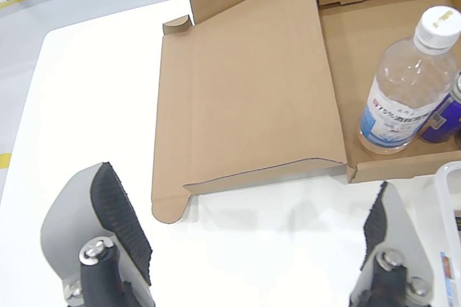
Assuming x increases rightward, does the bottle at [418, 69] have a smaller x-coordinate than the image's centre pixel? No.
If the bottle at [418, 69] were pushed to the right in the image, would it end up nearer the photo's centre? No.
